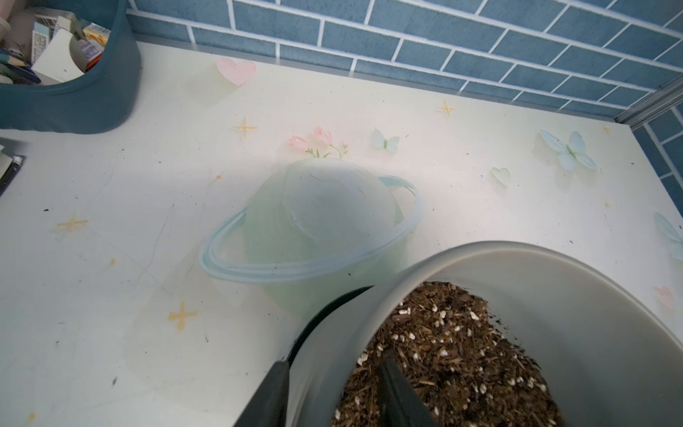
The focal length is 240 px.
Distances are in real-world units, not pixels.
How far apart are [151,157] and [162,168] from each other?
0.018 metres

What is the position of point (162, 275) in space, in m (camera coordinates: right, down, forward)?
(-0.165, 0.042, 0.231)

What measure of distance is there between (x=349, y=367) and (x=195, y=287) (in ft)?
0.696

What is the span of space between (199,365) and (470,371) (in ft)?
0.710

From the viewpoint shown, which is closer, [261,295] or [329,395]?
[329,395]

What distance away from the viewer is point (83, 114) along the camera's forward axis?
0.782 ft

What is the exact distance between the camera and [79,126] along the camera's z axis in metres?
0.249

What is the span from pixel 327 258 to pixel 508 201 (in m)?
0.294

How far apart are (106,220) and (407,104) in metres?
0.417

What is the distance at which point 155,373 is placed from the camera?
0.204m

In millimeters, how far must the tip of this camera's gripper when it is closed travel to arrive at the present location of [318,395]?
25

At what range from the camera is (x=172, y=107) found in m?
0.295

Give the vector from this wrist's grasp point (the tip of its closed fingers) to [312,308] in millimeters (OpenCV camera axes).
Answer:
(-22, 27, 154)

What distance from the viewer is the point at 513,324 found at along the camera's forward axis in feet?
0.499

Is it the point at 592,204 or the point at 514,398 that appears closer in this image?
the point at 514,398

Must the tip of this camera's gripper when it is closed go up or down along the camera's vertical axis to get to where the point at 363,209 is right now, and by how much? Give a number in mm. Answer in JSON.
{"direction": "up", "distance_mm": 73}

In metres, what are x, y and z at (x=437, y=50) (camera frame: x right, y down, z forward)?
(0.166, -0.268, 0.384)

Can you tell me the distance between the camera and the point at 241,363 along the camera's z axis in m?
0.220

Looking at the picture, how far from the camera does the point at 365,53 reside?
0.383 meters

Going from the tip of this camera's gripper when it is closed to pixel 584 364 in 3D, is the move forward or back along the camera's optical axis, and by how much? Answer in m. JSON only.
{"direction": "forward", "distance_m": 0.039}

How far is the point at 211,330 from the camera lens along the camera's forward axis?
224 mm

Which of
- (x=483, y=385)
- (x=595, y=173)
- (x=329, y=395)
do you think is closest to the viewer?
(x=329, y=395)

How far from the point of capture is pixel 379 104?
0.373 metres

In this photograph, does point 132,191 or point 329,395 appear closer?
point 329,395

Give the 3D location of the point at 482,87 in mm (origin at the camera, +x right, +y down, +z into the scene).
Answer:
(277, -246, 443)

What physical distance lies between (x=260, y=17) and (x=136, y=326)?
384 millimetres

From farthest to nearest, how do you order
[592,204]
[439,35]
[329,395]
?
[592,204] > [439,35] > [329,395]
